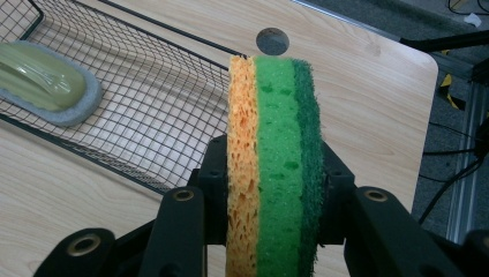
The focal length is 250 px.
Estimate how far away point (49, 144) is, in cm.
30.8
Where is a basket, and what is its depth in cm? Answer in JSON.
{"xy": [158, 118], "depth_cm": 32.6}
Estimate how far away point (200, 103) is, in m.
0.336
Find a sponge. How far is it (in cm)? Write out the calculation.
Pixel: (273, 130)
Opposite edges: (227, 165), (322, 166)
Size in the image = sqrt((322 - 227)^2 + (166 - 165)^2) = 95 px
Actual size: about 2.7 cm
Distance from the camera = focal length * actual size / size in the image = 250 * 2.7 / 95 = 7.1 cm
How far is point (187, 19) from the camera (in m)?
0.373
